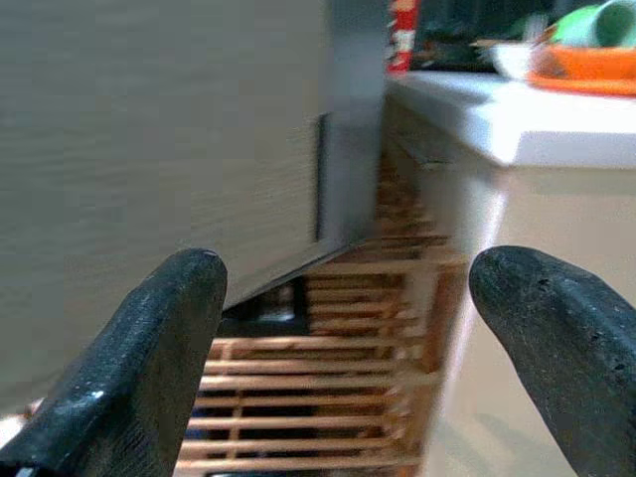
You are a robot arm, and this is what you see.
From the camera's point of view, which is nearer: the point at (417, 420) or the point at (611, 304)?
the point at (611, 304)

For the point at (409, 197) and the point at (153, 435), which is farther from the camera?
the point at (409, 197)

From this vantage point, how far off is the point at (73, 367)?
2.4 inches

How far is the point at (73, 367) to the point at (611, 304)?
3.4 inches

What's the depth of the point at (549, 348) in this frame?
2.9 inches

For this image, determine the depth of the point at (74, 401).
2.1 inches

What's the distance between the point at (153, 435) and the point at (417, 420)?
22.5 inches

